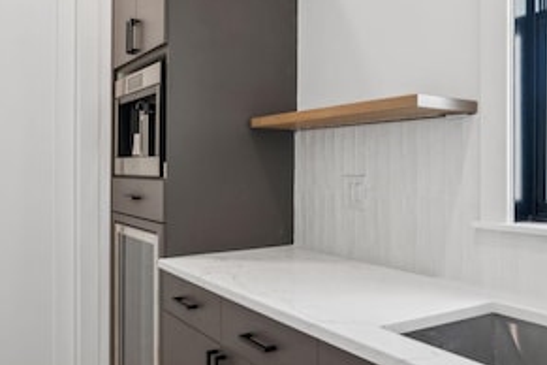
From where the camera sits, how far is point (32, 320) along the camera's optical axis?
8.65ft

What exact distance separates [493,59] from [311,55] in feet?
3.03

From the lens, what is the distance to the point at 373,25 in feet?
6.92

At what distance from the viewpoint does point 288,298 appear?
153cm

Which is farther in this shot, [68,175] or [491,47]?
[68,175]

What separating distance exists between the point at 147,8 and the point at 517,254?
1652mm

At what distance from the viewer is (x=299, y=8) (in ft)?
8.13

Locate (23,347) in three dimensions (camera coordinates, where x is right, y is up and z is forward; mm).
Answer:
(-1132, -744, 2615)

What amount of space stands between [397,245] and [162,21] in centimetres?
120

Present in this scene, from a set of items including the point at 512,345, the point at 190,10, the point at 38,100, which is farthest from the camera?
the point at 38,100

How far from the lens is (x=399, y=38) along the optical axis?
200 cm

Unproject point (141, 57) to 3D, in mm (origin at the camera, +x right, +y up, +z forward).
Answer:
(-546, 521, 2387)

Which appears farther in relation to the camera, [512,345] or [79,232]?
[79,232]

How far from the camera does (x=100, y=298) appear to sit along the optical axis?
8.96ft

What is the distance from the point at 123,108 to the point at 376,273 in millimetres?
1432

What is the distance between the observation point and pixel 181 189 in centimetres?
217

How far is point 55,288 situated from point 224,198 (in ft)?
3.28

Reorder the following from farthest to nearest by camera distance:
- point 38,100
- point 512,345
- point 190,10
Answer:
point 38,100 → point 190,10 → point 512,345

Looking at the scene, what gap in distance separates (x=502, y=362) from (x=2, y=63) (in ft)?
7.58

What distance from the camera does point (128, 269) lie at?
2541 millimetres

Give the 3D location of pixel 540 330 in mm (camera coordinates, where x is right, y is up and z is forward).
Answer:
(661, -365, 1413)

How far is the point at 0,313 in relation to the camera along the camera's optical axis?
2.57 m

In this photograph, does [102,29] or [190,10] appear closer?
[190,10]
